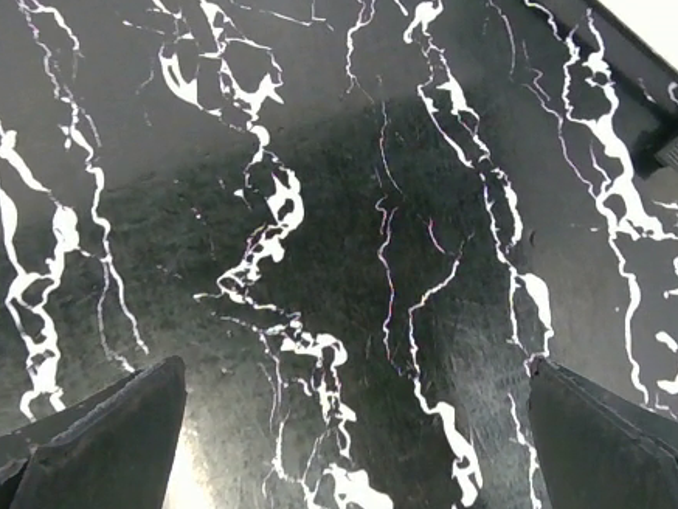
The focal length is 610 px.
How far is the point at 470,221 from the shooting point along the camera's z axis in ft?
0.92

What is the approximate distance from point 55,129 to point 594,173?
0.25 m

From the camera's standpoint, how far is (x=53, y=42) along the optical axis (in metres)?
0.29

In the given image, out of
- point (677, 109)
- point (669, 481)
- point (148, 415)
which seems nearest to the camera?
point (669, 481)

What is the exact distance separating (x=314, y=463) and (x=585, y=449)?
0.20 meters

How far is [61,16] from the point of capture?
291mm

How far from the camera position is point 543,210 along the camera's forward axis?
0.28 m

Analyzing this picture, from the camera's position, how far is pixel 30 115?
11.51 inches

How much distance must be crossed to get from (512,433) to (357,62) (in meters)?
0.19

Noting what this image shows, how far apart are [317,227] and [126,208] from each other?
0.297ft

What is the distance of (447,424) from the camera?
0.932ft

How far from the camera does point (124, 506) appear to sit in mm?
111

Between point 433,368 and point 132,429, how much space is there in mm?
189

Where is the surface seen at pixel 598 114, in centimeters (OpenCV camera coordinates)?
(11.8, -6.4, 27.7)

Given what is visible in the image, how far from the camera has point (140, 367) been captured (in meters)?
0.29

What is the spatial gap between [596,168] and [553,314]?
70mm

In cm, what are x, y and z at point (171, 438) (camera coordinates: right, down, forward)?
(-3.9, 4.3, 13.9)

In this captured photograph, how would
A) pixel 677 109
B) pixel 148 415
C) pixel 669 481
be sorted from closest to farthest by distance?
pixel 669 481
pixel 148 415
pixel 677 109

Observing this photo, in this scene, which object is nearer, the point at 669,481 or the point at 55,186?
the point at 669,481

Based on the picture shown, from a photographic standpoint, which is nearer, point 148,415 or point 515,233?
point 148,415

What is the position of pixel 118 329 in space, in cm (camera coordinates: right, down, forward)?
(-10.5, 3.6, 29.2)

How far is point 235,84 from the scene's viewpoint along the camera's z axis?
0.29 m
